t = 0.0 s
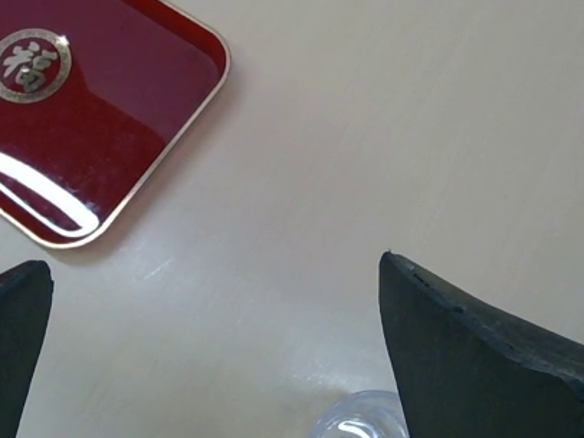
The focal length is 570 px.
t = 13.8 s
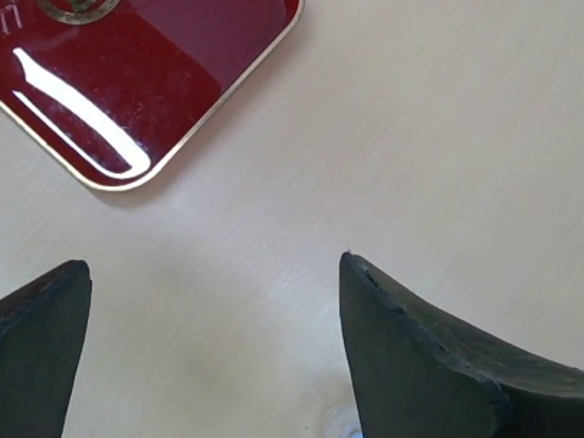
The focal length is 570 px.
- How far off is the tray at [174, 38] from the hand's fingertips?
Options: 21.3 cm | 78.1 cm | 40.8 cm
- 21.3 cm
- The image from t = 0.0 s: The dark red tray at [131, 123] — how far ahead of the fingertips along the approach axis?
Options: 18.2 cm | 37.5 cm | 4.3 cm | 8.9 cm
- 18.2 cm
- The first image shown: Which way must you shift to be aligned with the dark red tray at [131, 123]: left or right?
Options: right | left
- left
